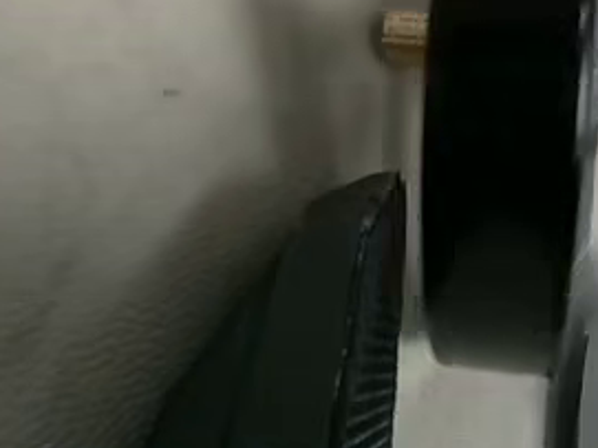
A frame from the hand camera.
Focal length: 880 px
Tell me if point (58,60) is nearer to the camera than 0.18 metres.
yes
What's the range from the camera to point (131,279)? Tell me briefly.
0.077 metres.
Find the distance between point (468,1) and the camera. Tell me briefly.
Around 0.083 metres.
